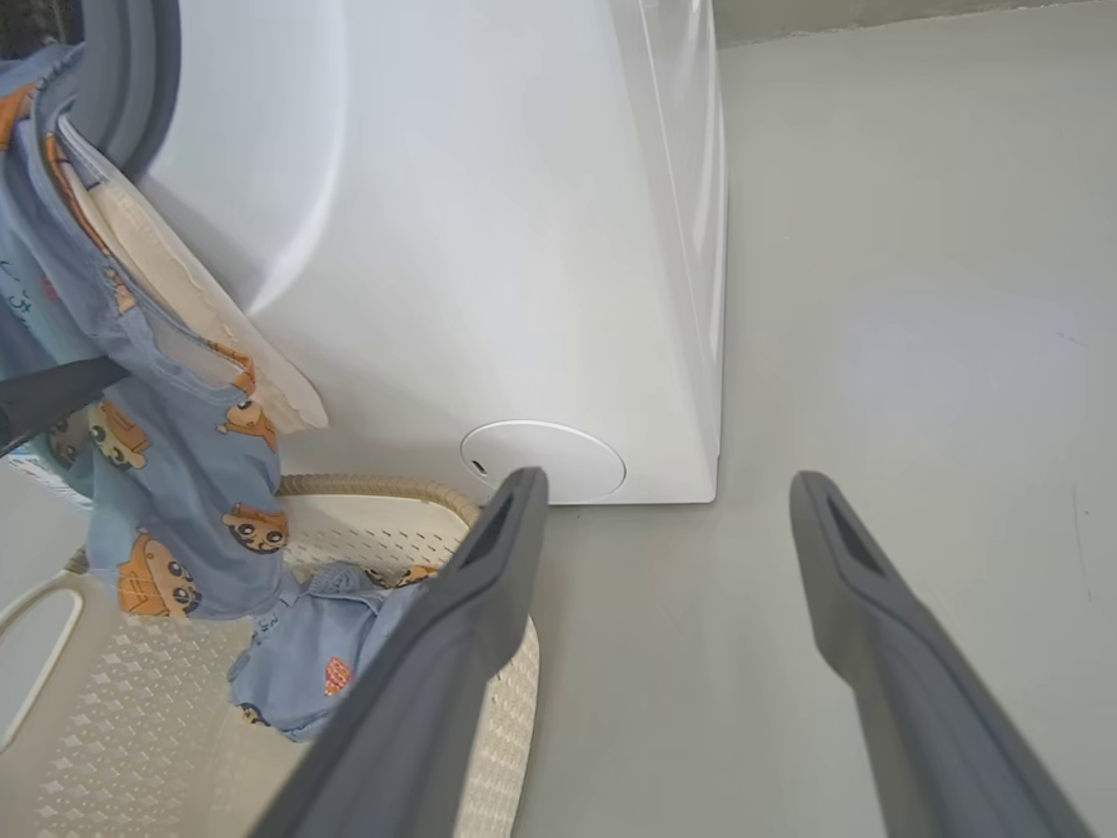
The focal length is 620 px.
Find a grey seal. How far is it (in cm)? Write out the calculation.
Location: (129, 50)
Endpoints: (86, 57), (181, 56)
Size in pixels = sqrt((181 - 86)^2 + (57 - 56)^2) = 95 px
True size ≈ 3.4 cm
Depth = focal length * true size / size in pixels = 620 * 3.4 / 95 = 22.2 cm
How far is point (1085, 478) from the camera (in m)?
0.39
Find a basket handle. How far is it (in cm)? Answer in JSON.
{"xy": [11, 613], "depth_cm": 31.4}
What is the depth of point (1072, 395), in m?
0.42
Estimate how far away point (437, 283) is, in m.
0.27
